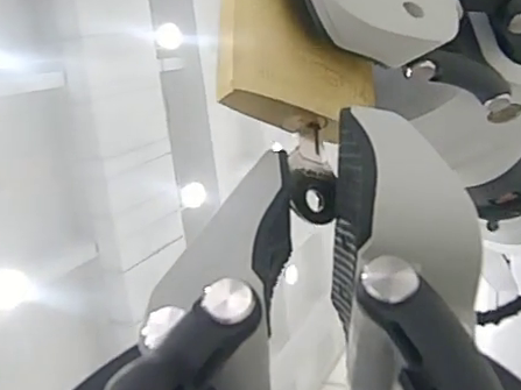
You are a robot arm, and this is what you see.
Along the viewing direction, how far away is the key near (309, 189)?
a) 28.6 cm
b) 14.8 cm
b
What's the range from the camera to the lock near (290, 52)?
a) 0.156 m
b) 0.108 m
a
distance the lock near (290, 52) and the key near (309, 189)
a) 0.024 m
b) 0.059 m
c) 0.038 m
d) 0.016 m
c
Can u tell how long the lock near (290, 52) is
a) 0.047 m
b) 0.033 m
a
